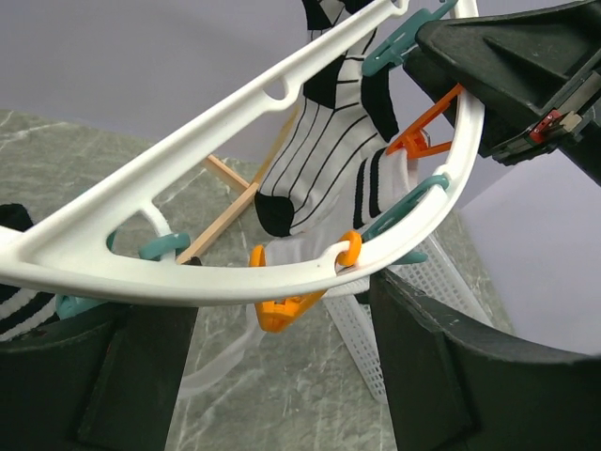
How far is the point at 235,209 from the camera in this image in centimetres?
57.6

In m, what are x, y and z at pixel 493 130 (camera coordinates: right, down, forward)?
(0.119, -0.060, 0.223)

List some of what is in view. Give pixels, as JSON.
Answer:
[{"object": "orange clip", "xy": [286, 304]}]

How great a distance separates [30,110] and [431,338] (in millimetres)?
670

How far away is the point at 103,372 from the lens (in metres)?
0.09

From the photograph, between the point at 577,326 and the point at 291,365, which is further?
the point at 577,326

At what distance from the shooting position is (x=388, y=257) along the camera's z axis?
0.437ft

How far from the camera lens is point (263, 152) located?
0.71m

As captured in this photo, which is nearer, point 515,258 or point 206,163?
point 206,163

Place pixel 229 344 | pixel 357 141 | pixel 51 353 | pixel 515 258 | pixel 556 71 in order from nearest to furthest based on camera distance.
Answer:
pixel 51 353
pixel 556 71
pixel 357 141
pixel 229 344
pixel 515 258

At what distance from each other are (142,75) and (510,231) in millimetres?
869

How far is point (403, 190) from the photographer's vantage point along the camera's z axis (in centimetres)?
23.1

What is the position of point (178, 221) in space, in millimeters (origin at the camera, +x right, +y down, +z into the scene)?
(-187, -10, 571)

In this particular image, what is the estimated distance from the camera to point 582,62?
0.19m

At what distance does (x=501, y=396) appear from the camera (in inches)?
2.45

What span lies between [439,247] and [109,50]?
0.62 metres

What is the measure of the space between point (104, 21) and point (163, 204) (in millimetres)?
257

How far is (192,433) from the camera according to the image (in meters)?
0.42
